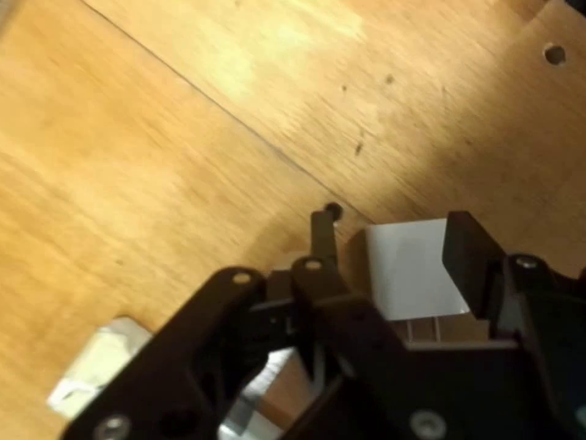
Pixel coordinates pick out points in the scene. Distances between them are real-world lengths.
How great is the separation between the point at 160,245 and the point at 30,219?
0.224 ft

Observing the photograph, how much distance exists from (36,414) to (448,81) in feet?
0.882

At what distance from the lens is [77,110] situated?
0.237 meters

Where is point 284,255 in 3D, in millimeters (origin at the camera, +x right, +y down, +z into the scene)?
(-4, 18, 227)

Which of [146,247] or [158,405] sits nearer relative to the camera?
[158,405]

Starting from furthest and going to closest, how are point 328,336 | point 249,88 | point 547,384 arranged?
point 249,88 > point 328,336 > point 547,384

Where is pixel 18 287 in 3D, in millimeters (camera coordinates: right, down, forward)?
(-140, 35, 238)

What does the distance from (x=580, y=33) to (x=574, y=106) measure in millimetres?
37

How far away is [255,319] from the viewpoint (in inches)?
4.52

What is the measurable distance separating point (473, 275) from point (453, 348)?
0.178 ft

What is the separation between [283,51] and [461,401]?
19.5 centimetres

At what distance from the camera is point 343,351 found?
0.084m

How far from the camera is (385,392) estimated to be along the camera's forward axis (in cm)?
7.1

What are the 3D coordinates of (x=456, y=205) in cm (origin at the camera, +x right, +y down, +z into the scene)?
(8.2, -0.8, 22.1)

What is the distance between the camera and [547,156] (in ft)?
0.715

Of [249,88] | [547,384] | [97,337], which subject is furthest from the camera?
[249,88]

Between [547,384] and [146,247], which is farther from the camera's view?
[146,247]

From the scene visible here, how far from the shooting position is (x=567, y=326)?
3.48 inches

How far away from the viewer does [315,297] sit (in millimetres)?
105

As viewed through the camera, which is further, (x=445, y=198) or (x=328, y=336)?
(x=445, y=198)

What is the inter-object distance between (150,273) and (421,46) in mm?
179

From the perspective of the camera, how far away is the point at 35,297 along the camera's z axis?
0.779 feet

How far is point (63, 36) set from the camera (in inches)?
9.36
